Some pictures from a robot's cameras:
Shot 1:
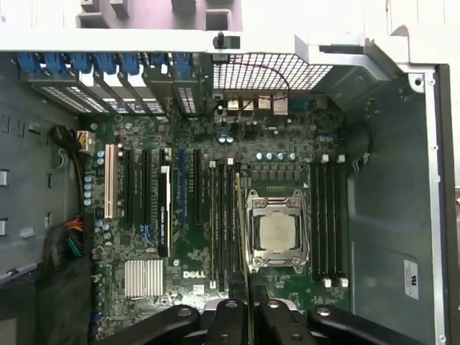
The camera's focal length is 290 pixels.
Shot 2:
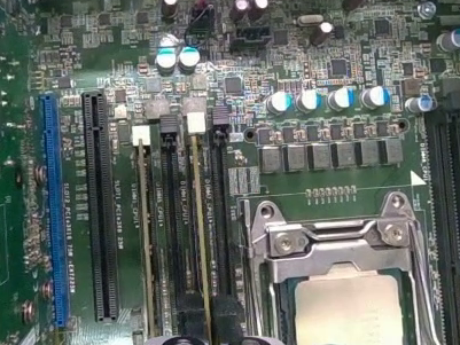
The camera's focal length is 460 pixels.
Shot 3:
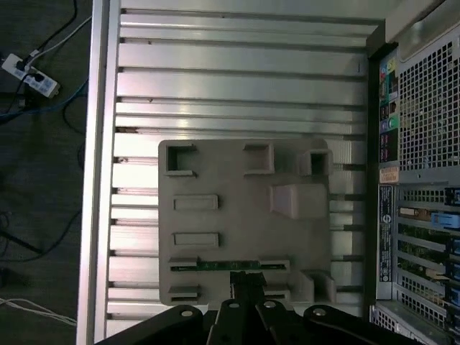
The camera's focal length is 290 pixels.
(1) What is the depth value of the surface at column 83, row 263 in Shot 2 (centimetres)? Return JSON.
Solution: {"result_cm": 18.2}
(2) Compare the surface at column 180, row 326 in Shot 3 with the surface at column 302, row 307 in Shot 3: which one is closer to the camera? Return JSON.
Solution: {"result": "surface at column 180, row 326 in Shot 3"}
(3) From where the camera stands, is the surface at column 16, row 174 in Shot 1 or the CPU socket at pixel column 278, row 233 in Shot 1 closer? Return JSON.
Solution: {"result": "surface at column 16, row 174 in Shot 1"}
